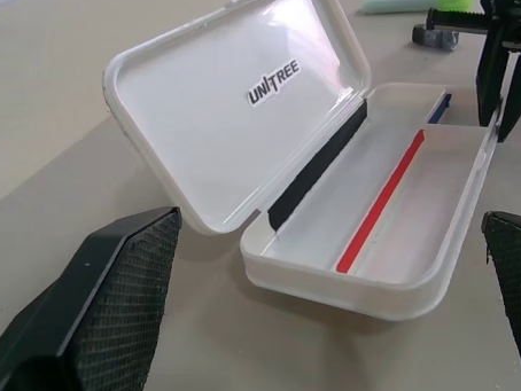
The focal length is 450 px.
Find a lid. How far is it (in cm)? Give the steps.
Position in the image: (227, 102)
Endpoints: (205, 17), (288, 184)
Span in the image = sqrt((288 - 205)^2 + (184 - 17)^2) = 186 px
True span ≈ 8.8 cm
Depth = focal length * true span / span in the image = 450 * 8.8 / 186 = 21.3 cm
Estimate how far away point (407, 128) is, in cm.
29.8
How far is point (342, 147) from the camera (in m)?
0.282
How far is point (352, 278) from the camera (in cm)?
17.7
